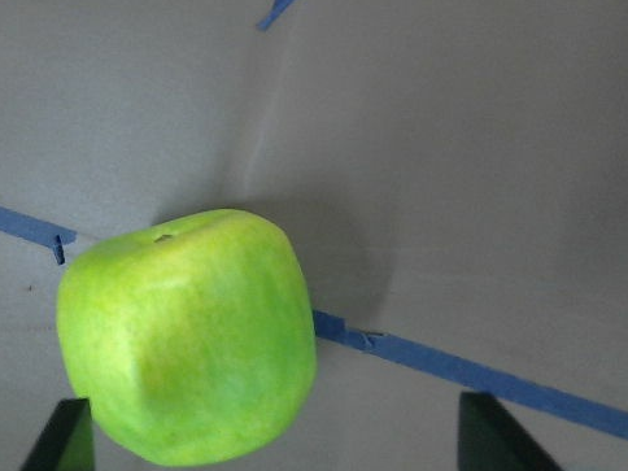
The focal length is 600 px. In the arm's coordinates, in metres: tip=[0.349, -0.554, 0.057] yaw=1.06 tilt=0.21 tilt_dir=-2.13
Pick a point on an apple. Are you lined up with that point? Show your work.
Apple: at (186, 322)
Spot straight below the gripper: (274, 407)
Error right in the image ≈ -0.021 m
Error up in the image ≈ 0.026 m
Image right, in the arm's axes = (cos(yaw), sin(yaw)) = (cos(1.06), sin(1.06)) = (0.489, 0.872)
Image up, in the arm's axes = (-sin(yaw), cos(yaw)) = (-0.872, 0.489)
Move = error right × image right + error up × image up = -0.021 × (0.489, 0.872) + 0.026 × (-0.872, 0.489) = (-0.033, -0.006) m
Goal = tip + move = (0.349, -0.554) + (-0.033, -0.006) = (0.316, -0.560) m
Length of the move = √((-0.033)² + (-0.006)²) = 0.034 m
Lined up (within 0.02 m)? 0.034 ≥ 0.02, so no
